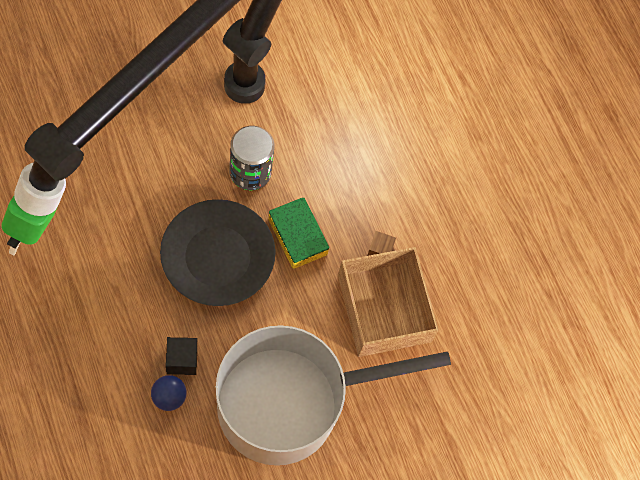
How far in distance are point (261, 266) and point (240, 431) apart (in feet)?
0.93

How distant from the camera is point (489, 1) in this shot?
221.3cm

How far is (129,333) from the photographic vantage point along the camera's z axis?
1.90 metres

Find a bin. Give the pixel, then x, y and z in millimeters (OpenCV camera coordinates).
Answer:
[387, 301], at (115, 105, 1957)

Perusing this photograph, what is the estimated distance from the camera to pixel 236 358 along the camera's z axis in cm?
185.3

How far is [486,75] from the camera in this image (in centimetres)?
214.9

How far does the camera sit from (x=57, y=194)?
5.534ft

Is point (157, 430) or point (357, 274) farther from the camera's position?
point (357, 274)

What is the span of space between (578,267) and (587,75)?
0.39 meters

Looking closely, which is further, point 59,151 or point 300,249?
point 300,249

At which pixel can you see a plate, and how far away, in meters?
(217, 252), 1.962 meters

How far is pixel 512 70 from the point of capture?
2.16 meters

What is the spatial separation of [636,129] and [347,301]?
657 millimetres

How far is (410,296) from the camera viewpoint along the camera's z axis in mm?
1964

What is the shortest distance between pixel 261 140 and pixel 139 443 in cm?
53.6

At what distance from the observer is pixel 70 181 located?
78.42 inches

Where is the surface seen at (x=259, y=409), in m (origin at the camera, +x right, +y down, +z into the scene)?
(-0.098, 0.275, 1.865)

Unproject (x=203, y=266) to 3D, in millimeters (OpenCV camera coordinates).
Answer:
(-197, 45, 1950)

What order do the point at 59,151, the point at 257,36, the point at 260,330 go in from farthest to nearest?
the point at 257,36
the point at 260,330
the point at 59,151
